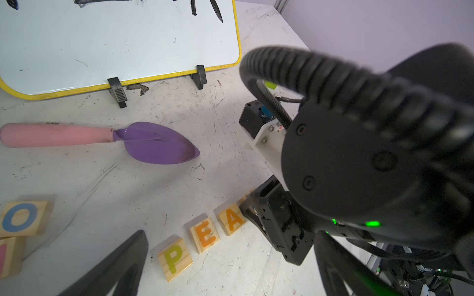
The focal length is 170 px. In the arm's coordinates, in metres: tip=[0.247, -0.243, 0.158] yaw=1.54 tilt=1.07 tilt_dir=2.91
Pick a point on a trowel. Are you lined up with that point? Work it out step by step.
Trowel: pixel (154, 143)
Where the gripper would land, going straight down: (194, 249)
Error right in the picture ≈ -0.071 m
Error up in the picture ≈ 0.112 m
Picture right, in the arm's axes = (cos(yaw), sin(yaw)) = (cos(1.54), sin(1.54)) = (0.031, 1.000)
Picture up, in the arm's axes = (-sin(yaw), cos(yaw)) = (-1.000, 0.031)
Move = error right × picture right + error up × picture up = -0.071 × (0.031, 1.000) + 0.112 × (-1.000, 0.031) = (-0.114, -0.068) m
New position = tip + move = (0.247, -0.243) + (-0.114, -0.068) = (0.133, -0.311) m
Distance to move = √((-0.114)² + (-0.068)²) = 0.133 m
Lined up (within 0.02 m)? 0.133 ≥ 0.02, so no
